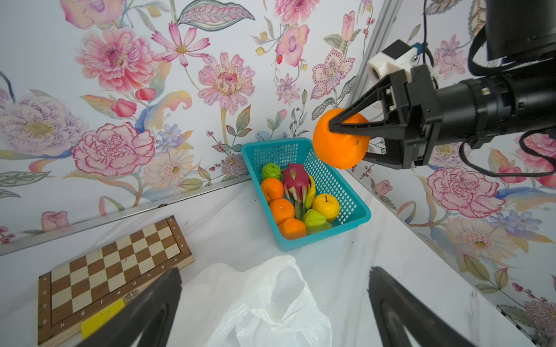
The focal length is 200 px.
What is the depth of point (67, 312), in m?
0.334
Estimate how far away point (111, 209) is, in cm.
52.6
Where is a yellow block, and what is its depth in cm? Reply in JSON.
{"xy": [91, 324], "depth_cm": 32.8}
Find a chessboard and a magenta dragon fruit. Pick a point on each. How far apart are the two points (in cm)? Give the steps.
Chessboard: pixel (111, 273), depth ≈ 38.4 cm
Magenta dragon fruit: pixel (296, 178), depth ≈ 58.7 cm
Difference in the image plane ≈ 42.1 cm
Depth difference = 58.7 − 38.4 = 20.3 cm
Distance = √(difference in the image plane² + depth difference²) = √(42.1² + 20.3²) = 46.7 cm
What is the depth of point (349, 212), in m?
0.540
